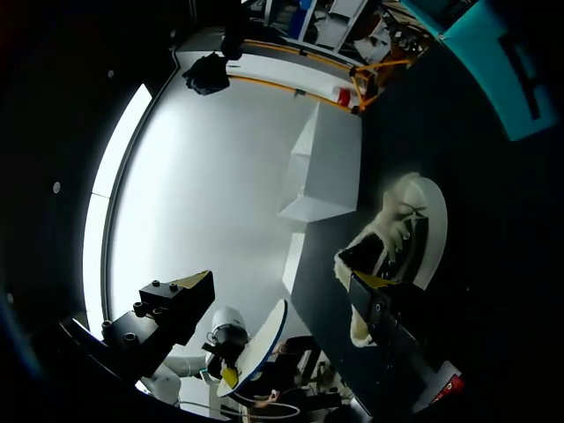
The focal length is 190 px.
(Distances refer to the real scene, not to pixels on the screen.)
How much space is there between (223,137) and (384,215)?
1.75 metres

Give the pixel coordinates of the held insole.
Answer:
(264, 339)

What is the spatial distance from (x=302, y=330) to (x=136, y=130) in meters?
2.71

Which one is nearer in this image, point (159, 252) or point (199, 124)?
point (159, 252)

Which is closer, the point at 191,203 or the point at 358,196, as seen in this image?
the point at 358,196

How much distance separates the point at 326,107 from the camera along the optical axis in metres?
0.46

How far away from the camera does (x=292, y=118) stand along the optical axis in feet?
5.86

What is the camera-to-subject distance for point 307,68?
1.62 meters

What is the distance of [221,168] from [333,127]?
135.3 centimetres

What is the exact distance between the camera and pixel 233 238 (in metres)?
1.55

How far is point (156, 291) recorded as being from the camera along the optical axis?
0.230 ft

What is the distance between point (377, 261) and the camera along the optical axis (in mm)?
182

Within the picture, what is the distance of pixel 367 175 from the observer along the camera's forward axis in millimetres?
409

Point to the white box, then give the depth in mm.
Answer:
[326, 167], 430 mm

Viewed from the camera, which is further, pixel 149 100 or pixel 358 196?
pixel 149 100

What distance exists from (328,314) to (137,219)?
1.82 meters

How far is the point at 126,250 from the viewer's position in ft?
4.34

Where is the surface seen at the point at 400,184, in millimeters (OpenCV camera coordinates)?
(155, -33, 211)

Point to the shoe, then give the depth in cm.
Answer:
[434, 225], 16.8 cm

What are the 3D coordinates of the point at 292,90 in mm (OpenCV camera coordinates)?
(67, -937, 1250)
